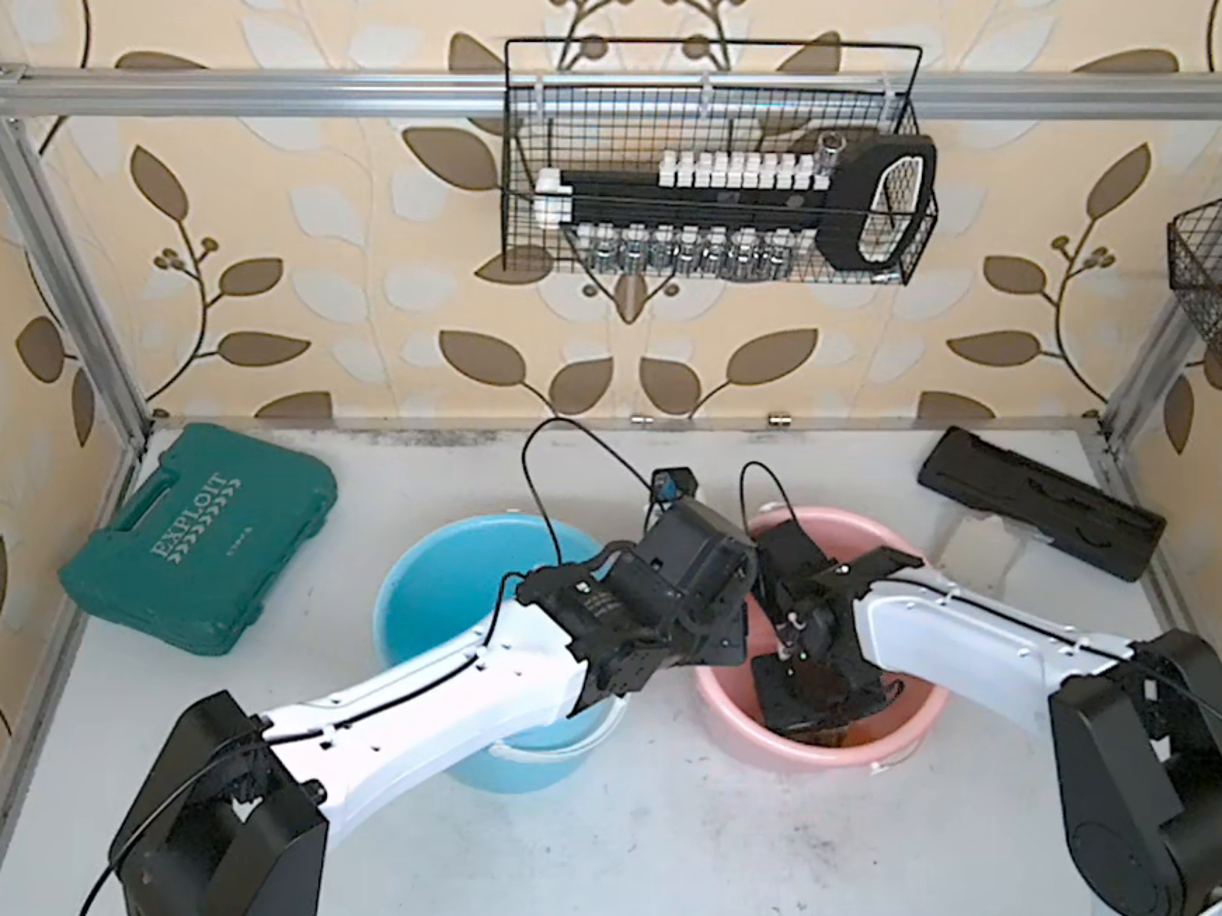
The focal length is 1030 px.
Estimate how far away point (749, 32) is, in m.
0.91
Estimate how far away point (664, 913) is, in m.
0.88
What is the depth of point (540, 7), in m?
0.89
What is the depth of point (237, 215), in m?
1.05
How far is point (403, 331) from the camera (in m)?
1.16
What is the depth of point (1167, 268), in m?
0.89
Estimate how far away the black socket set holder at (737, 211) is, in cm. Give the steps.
True span: about 10.4 cm
Opposite edges: (736, 272), (738, 150)
Span in the image = sqrt((738 - 736)^2 + (272 - 150)^2) = 122 px
Distance from the camera = focal length * true span / span in the image = 1030 * 10.4 / 122 = 87.8 cm
